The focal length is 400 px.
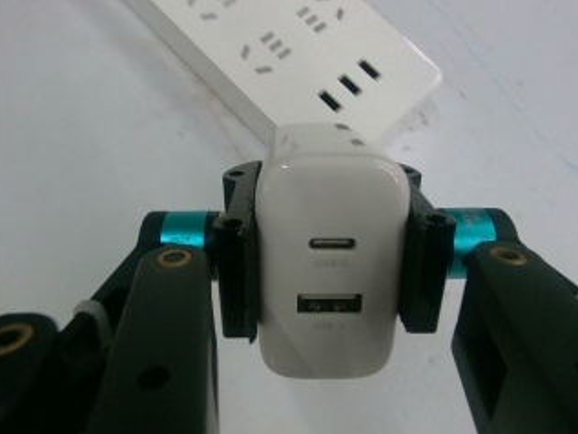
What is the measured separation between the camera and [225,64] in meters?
0.19

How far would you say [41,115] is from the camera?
21.0 cm

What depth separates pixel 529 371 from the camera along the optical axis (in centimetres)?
5.3

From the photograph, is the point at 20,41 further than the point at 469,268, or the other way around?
the point at 20,41

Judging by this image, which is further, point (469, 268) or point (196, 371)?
point (469, 268)

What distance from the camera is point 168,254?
7.9cm

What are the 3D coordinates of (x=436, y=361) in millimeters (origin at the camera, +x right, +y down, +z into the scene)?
(71, 70, 190)

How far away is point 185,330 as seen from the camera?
0.191 feet

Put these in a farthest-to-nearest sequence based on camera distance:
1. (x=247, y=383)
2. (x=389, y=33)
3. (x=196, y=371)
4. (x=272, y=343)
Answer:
(x=389, y=33) → (x=247, y=383) → (x=272, y=343) → (x=196, y=371)

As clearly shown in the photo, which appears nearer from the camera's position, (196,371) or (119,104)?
(196,371)

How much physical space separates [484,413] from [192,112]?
0.20m

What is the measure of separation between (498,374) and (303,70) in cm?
16.4

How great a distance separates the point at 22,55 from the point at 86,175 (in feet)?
0.28

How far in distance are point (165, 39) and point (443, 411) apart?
0.794ft

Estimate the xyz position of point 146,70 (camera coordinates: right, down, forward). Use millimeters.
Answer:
(-80, -83, 222)

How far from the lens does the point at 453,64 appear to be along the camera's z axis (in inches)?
9.46

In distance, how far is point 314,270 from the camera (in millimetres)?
91

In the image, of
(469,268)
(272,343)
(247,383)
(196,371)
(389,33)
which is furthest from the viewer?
(389,33)

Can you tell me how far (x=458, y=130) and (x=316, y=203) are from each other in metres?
0.17

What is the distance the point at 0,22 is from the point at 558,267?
1.108 ft

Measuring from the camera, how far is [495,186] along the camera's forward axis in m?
0.22

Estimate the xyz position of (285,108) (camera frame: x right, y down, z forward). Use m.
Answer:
(-0.002, -0.052, 0.189)

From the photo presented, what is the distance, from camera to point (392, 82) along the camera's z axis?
197mm
